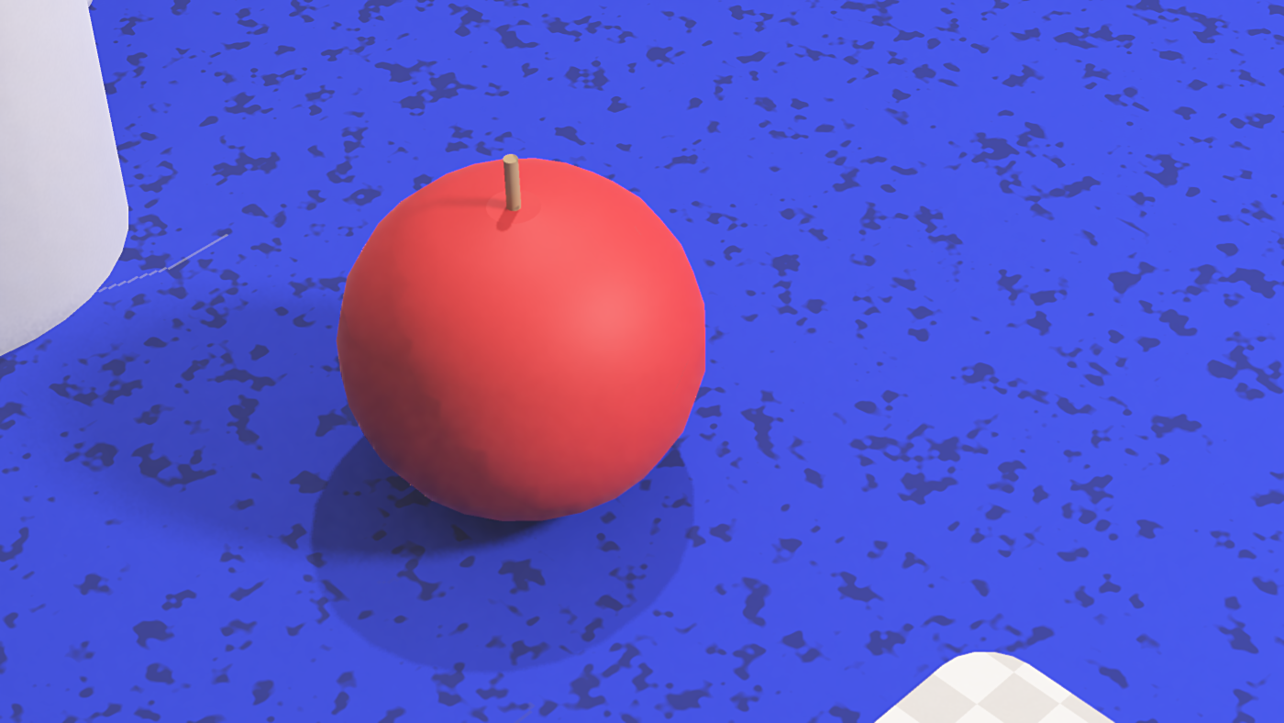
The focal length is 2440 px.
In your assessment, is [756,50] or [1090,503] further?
[756,50]

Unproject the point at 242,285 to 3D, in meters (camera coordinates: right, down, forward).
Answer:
(-0.081, -0.015, 0.493)

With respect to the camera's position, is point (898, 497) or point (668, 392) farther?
point (898, 497)

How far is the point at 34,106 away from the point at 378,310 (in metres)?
0.091

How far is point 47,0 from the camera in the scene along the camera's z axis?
1.479ft

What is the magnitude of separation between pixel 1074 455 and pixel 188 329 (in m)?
0.174

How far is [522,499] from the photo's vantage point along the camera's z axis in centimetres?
41.7

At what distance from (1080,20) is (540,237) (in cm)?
19.8

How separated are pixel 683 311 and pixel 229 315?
4.41 inches

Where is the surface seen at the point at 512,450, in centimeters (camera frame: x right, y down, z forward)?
(-2.2, 1.5, 40.7)

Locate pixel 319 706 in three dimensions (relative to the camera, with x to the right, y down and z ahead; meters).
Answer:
(-0.054, 0.058, 0.411)

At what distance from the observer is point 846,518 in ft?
1.449

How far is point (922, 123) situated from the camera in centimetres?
53.0

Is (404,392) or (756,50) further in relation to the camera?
(756,50)

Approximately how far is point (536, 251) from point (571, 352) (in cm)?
1.8

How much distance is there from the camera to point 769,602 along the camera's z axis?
427 mm

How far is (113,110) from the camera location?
538mm

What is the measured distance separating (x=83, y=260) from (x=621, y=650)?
144 millimetres

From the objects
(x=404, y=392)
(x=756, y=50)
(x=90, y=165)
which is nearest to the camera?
(x=404, y=392)

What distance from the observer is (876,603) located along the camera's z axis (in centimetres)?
42.6

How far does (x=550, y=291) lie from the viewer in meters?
0.404

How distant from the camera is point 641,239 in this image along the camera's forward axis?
41.7cm

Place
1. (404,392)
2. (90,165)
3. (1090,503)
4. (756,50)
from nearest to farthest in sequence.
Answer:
(404,392)
(1090,503)
(90,165)
(756,50)
